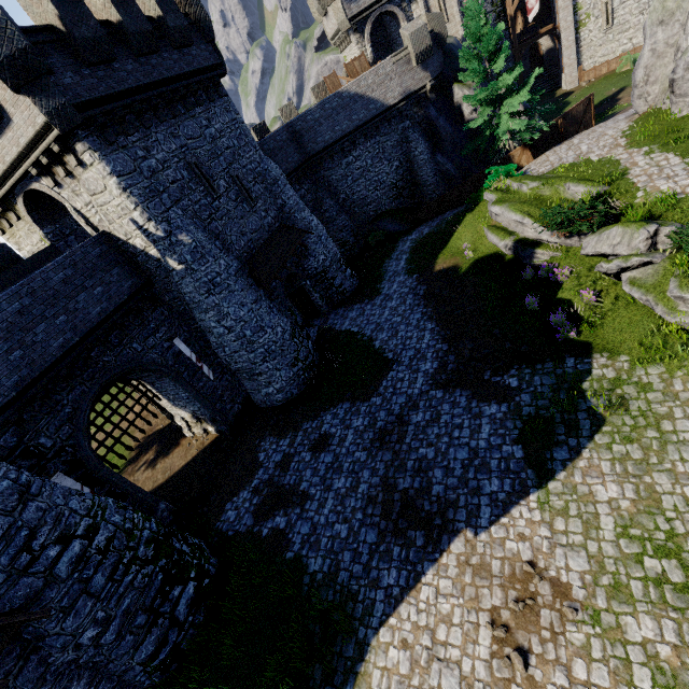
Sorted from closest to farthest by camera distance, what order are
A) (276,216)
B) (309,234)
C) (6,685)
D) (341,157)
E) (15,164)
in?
(6,685), (15,164), (276,216), (309,234), (341,157)

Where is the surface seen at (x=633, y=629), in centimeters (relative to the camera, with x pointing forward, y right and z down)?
(689, 578, 569)

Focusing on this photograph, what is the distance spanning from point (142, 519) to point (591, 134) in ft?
98.5

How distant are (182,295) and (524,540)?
53.5ft

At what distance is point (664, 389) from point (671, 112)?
15010 millimetres

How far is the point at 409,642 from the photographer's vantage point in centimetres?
842

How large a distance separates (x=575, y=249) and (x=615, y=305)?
3587 mm

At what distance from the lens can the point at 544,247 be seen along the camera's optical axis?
1583 cm

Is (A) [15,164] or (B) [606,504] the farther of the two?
(A) [15,164]

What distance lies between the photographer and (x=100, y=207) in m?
14.0

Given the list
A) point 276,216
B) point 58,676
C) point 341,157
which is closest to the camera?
point 58,676

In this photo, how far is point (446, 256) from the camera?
71.2 ft

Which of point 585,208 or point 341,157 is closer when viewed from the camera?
point 585,208

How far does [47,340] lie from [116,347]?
2486 millimetres

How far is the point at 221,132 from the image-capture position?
17.8 metres

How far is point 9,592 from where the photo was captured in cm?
859

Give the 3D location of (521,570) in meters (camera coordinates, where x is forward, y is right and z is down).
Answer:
(8.38, 4.31, 5.49)

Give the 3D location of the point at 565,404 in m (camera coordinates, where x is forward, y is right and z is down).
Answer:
(10.84, 6.96, 1.88)

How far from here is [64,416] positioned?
513 inches

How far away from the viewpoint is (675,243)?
10.9 m

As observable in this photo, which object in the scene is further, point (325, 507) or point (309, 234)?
point (309, 234)

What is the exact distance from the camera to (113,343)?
1476 cm

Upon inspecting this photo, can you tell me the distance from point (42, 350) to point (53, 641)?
8.89m
